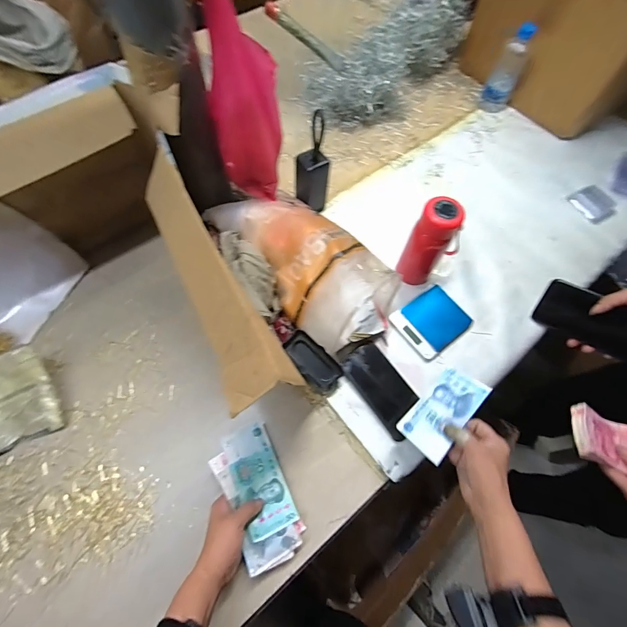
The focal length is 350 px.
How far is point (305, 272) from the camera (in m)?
0.554
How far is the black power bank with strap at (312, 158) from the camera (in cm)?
68.5
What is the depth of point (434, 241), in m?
0.590
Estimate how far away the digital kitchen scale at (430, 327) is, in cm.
64.9
